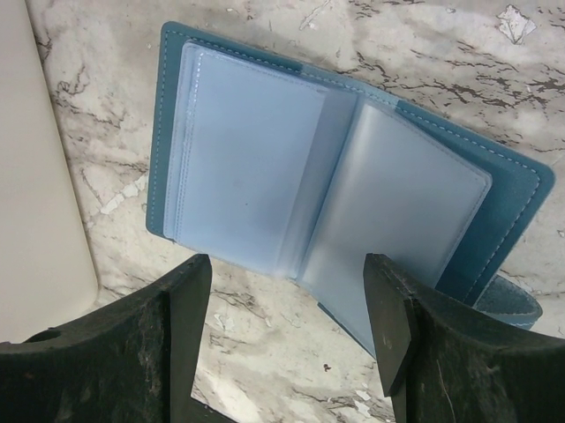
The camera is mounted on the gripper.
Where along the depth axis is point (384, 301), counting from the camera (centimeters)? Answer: 11.6 centimeters
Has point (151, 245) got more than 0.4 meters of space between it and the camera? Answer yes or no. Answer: No
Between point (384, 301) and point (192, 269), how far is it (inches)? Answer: 2.4 inches
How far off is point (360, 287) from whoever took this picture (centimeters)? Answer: 15.3 centimeters
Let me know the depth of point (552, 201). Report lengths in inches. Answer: 5.3 inches
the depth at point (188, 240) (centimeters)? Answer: 17.7 centimeters
